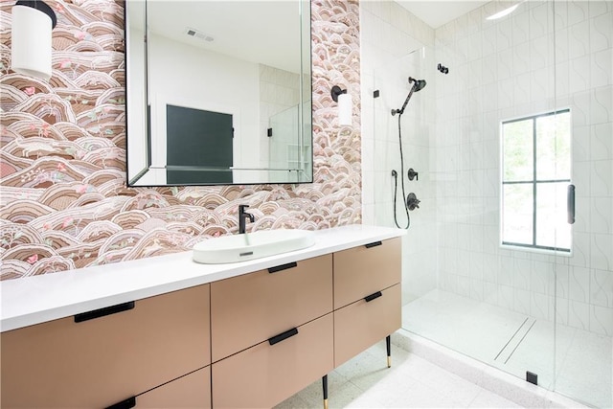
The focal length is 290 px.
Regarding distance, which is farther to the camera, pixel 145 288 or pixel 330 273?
pixel 330 273

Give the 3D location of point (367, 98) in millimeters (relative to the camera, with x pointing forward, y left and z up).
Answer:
(2309, -487, 851)

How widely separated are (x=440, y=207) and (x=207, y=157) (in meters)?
1.93

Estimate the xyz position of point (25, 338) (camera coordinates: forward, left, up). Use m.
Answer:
(0.73, 0.71, -0.34)

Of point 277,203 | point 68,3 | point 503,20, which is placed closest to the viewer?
point 68,3

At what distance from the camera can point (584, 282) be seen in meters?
1.89

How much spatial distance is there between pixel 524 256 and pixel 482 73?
1.46 metres

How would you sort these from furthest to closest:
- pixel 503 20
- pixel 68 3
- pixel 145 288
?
pixel 503 20, pixel 68 3, pixel 145 288

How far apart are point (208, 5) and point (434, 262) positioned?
2514 millimetres

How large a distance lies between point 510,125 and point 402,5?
1396 mm

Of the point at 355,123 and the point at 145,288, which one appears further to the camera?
the point at 355,123

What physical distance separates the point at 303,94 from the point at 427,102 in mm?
1175

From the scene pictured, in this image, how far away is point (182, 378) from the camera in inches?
38.7

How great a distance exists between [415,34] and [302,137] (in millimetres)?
1724

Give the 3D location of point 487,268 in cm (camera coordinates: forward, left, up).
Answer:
(235, -147, -52)

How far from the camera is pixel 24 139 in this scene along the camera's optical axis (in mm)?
1026

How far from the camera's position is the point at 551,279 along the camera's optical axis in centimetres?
194

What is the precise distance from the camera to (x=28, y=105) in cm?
103

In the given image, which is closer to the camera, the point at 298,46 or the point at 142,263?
the point at 142,263

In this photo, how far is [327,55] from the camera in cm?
202

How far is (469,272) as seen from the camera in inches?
96.0

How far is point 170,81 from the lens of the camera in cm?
135

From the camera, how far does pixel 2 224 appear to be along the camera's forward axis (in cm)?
99
